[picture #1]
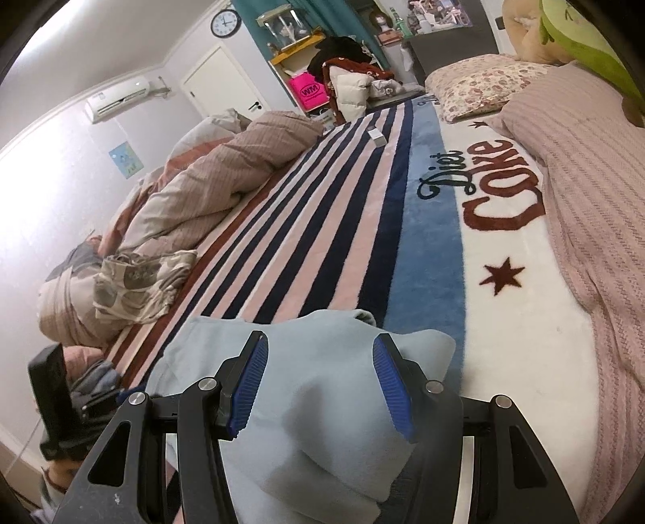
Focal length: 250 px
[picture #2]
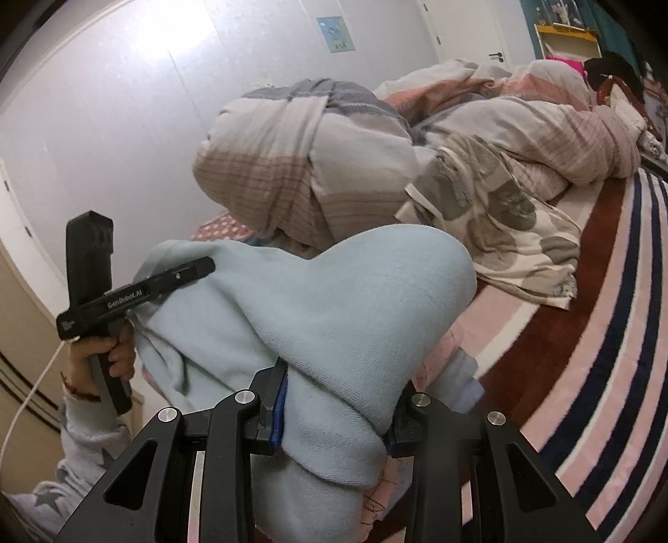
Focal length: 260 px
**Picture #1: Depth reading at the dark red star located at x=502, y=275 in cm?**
Approximately 15.4cm

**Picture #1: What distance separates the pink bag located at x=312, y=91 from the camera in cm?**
Approximately 198.9cm

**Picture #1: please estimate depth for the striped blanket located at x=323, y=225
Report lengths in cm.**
Approximately 36.3cm

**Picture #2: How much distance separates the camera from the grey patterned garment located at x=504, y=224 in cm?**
Approximately 31.1cm

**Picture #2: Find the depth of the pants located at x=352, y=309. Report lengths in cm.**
Approximately 8.5cm

